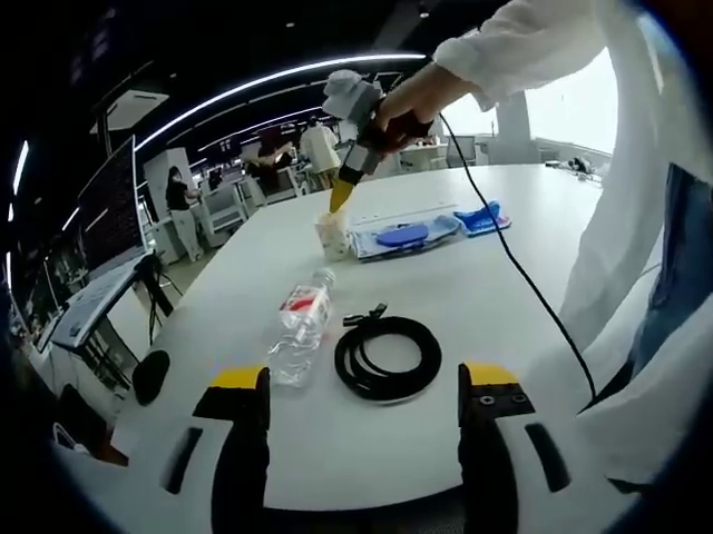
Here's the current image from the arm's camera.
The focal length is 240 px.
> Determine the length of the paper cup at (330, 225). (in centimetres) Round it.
About 9 centimetres
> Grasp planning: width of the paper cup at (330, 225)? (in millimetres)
About 49 millimetres
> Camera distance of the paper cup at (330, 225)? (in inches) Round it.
About 16 inches
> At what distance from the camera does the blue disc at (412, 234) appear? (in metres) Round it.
About 0.46 metres
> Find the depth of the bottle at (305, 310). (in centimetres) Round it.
About 25 centimetres
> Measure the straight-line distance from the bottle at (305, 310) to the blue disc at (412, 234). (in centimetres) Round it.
About 29 centimetres
